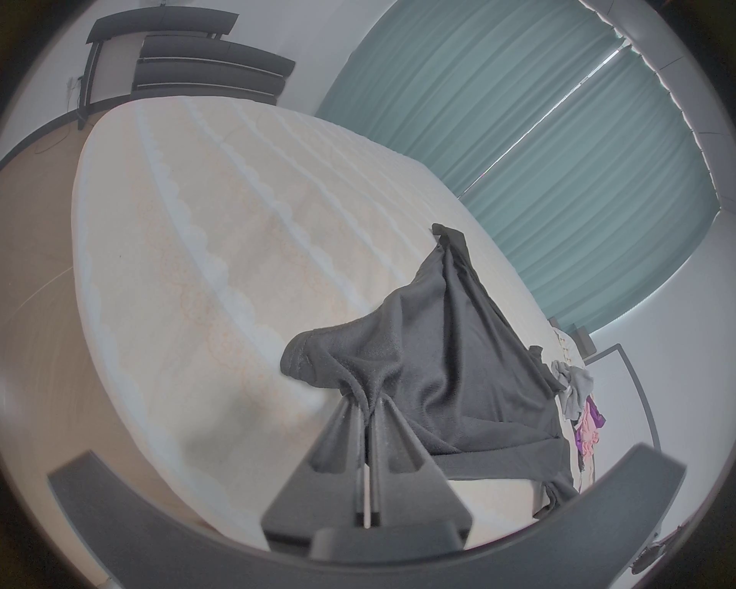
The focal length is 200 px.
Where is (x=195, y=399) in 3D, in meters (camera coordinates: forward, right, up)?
(0.068, -0.080, -0.049)

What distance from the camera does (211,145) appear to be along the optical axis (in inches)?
5.61

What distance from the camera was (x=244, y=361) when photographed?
0.09 meters

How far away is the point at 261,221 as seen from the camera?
140 mm

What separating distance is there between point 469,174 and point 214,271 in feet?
5.56

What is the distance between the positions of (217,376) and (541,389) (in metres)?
0.49

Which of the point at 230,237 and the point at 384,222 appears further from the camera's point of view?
the point at 384,222

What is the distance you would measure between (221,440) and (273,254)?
117 millimetres

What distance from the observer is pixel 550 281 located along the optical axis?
1.24 m

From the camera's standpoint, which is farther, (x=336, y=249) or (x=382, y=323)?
(x=336, y=249)

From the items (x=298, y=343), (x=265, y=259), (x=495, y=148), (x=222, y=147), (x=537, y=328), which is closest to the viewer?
(x=298, y=343)

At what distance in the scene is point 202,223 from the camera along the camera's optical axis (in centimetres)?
10.7

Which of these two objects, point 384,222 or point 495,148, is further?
point 495,148

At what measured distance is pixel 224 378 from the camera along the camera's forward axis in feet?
0.26

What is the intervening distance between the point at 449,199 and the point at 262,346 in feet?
3.16

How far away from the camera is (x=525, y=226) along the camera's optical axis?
1.20m

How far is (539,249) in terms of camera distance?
121.2 cm

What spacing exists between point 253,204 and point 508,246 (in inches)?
67.81

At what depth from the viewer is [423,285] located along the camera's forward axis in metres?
0.20

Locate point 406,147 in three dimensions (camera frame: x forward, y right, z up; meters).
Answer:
(1.392, 0.324, 1.209)

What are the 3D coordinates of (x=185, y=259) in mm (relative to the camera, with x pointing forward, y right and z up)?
(92, -109, 21)

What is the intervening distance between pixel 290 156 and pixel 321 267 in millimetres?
180

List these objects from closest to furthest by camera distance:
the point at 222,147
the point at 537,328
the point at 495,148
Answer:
the point at 222,147 < the point at 537,328 < the point at 495,148
